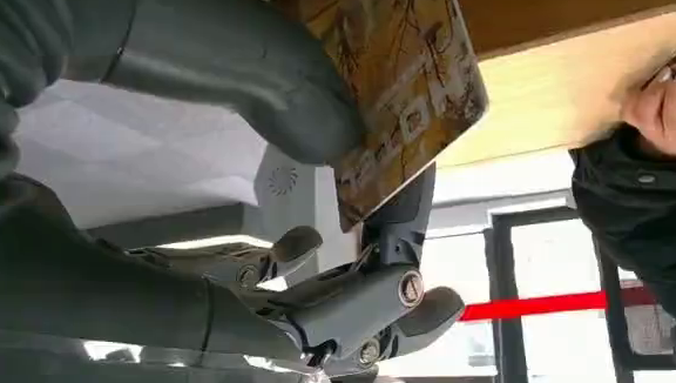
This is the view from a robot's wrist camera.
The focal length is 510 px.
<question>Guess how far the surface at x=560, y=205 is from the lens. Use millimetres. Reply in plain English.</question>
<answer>The distance between the camera and the surface at x=560, y=205 comes out to 3195 mm.</answer>
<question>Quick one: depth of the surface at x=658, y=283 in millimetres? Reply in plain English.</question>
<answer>The depth of the surface at x=658, y=283 is 691 mm.</answer>
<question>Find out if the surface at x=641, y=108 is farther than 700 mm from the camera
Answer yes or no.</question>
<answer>no</answer>
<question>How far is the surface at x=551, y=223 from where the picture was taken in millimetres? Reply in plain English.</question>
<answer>The surface at x=551, y=223 has a depth from the camera of 3274 mm.</answer>
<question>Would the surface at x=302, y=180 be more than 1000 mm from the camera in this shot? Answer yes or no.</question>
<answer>yes</answer>
